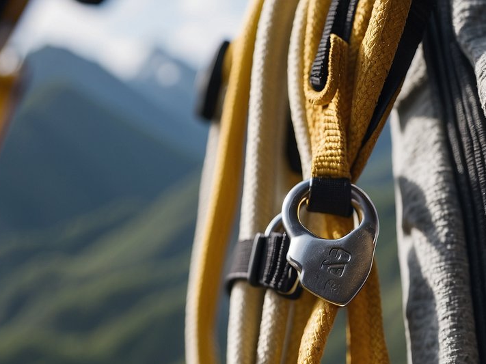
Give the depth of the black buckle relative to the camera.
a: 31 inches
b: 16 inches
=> b: 16 inches
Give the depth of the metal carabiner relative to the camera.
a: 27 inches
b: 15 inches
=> b: 15 inches
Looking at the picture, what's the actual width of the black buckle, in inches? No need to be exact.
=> 1 inch
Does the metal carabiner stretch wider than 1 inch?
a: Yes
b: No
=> a: Yes
